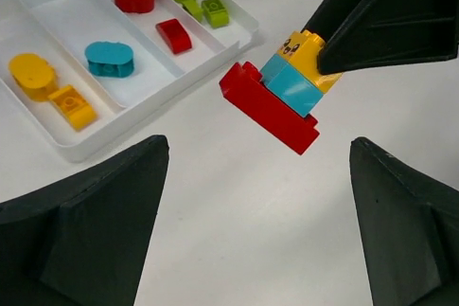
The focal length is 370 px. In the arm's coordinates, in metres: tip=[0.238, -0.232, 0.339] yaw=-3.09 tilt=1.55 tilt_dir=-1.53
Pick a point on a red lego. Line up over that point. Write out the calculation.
Red lego: at (242, 88)
Where the gripper would land: (197, 295)
Gap right in the image ≈ -0.002 m
Gap up in the image ≈ 0.057 m
Image right, in the arm's axes = (cos(yaw), sin(yaw)) = (cos(-3.09), sin(-3.09)) = (-0.999, -0.052)
Image up, in the arm's axes = (-sin(yaw), cos(yaw)) = (0.052, -0.999)
Move = gap right · image right + gap up · image up = -0.002 · (-0.999, -0.052) + 0.057 · (0.052, -0.999) = (0.005, -0.057) m
Goal = tip + move = (0.238, -0.232) + (0.005, -0.057) = (0.243, -0.289) m
Distance to move = √(0.005² + (-0.057)²) = 0.057 m
Lined up to begin with (within 0.02 m)? 0.057 ≥ 0.02, so no
